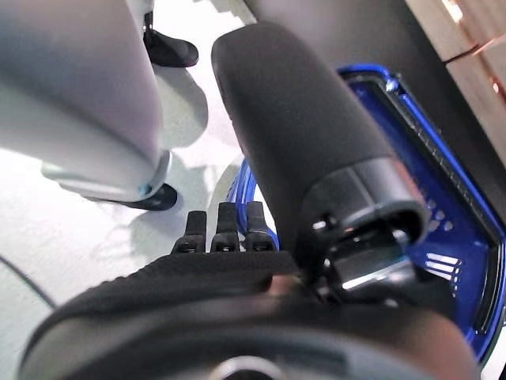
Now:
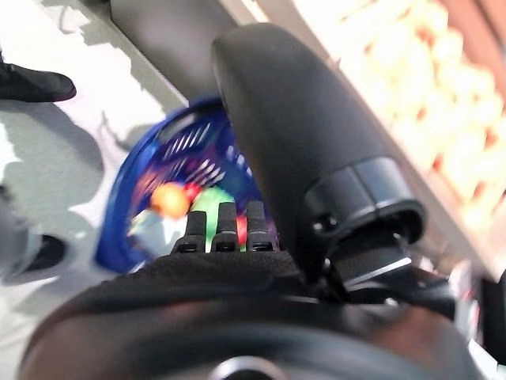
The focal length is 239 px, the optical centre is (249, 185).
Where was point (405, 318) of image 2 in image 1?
on the gripper
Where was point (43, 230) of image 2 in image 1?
[163, 179]
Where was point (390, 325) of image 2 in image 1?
on the gripper
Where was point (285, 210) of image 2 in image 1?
on the gripper
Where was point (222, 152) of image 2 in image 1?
hidden
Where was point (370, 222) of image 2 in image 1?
on the gripper
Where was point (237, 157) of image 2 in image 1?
hidden
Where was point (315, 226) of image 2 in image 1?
on the gripper
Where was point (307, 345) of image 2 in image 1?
on the gripper
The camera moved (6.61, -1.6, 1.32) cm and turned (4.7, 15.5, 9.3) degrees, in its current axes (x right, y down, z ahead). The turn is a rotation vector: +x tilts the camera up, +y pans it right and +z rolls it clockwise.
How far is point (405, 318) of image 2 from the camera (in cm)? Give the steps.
Match in image 1: it moves with the camera, so can't triangulate
Depth ≈ 4.9 cm
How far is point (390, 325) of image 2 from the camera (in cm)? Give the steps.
Match in image 1: it moves with the camera, so can't triangulate
Depth ≈ 4.7 cm
